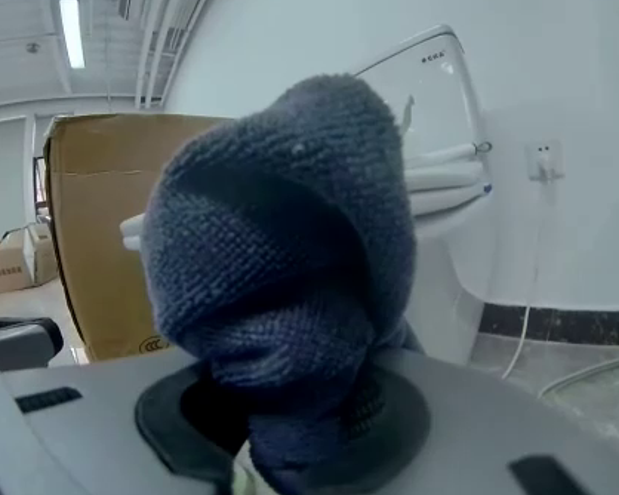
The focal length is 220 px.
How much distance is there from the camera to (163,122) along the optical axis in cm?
36.1

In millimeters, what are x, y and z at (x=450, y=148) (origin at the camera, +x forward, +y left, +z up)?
(326, -242, 159)

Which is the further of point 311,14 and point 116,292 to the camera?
point 311,14

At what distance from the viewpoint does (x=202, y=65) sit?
4.874 ft

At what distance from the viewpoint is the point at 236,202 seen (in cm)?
6.2

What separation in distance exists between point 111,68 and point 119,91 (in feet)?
1.475

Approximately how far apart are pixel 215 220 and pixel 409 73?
492mm

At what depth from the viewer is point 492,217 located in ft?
1.101

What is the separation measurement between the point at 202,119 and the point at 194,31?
2398mm

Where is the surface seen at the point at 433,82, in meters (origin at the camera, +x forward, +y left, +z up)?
(0.327, -0.239, 0.298)

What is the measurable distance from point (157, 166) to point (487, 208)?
2.033 feet

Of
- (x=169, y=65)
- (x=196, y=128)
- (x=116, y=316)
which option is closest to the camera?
(x=116, y=316)

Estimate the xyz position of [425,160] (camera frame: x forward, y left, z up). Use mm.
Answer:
(348, -202, 144)

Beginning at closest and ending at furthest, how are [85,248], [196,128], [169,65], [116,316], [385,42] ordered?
[85,248] → [116,316] → [196,128] → [385,42] → [169,65]

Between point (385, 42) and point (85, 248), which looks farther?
point (385, 42)

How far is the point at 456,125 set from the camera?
32.5cm

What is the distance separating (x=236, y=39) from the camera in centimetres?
104.7

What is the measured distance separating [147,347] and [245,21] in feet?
5.583

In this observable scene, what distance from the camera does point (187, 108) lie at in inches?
75.43

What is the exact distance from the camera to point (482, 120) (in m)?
0.297

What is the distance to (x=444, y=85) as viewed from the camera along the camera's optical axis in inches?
12.41

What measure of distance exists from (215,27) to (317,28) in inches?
51.68

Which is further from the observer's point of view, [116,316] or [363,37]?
[363,37]
